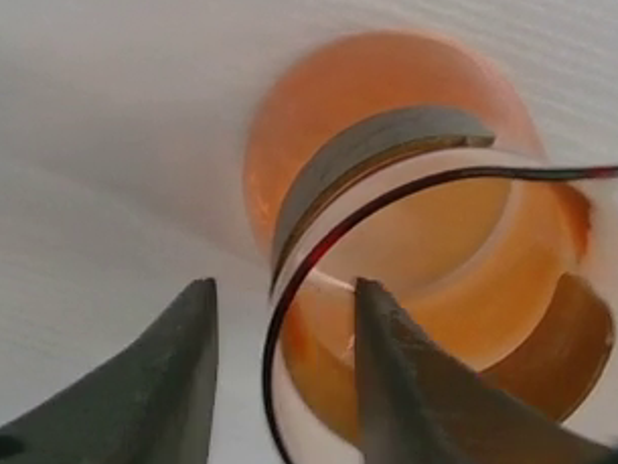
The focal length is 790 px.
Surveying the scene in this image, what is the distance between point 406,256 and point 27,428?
0.186 metres

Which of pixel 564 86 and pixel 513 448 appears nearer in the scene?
pixel 513 448

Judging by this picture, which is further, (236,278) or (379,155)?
(236,278)

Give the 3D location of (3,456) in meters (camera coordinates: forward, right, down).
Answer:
(0.071, -0.028, 0.020)

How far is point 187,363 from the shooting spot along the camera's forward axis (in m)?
0.103

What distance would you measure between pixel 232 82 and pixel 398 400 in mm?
162

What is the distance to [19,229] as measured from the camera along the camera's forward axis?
0.825 ft

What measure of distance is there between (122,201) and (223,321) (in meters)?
0.052

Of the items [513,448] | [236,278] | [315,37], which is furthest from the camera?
[236,278]

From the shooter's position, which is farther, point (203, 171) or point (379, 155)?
point (203, 171)

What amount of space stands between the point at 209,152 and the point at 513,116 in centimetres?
9.4

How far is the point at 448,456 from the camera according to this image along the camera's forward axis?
6.9cm

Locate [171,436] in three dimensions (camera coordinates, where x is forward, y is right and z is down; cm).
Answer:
(8.4, -1.5, 2.2)

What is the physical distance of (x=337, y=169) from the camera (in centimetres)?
15.2

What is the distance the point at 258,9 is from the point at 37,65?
6.9 centimetres

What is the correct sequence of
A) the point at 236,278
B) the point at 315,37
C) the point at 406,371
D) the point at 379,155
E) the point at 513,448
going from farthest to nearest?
the point at 236,278, the point at 315,37, the point at 379,155, the point at 406,371, the point at 513,448

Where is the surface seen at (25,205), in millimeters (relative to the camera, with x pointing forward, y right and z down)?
(249, -90, -8)

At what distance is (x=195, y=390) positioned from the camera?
0.340 ft

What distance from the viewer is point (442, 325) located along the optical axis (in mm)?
258

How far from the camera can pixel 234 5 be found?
0.757 ft

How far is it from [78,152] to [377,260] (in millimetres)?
101

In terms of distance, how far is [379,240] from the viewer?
0.255m

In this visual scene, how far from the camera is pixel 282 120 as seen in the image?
23.9 centimetres
